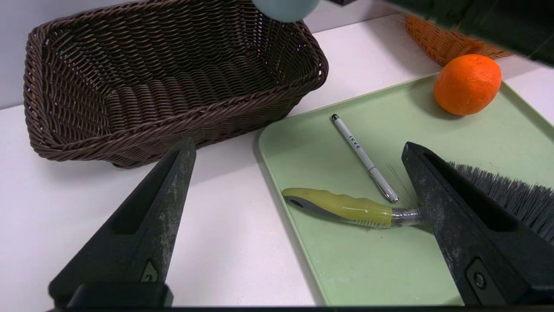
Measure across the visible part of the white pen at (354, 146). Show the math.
Real size ≈ 13.8 cm
Edge pixels: (332, 115), (395, 202)
Size in the image = √((395 - 332)² + (202 - 115)²) = 107 px
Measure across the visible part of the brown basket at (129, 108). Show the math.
Real size ≈ 30.1 cm
Edge pixels: (23, 100), (325, 57)
Size in the image = √((325 - 23)² + (100 - 57)²) = 305 px
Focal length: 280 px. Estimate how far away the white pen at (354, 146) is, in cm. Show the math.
Depth = focal length · real size / size in the image = 280 · 13.8 / 107 = 36.1 cm
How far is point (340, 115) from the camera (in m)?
0.39
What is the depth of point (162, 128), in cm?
25.7
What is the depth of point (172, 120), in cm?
26.1
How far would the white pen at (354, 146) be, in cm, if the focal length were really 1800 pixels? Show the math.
Depth = focal length · real size / size in the image = 1800 · 13.8 / 107 = 232.1 cm
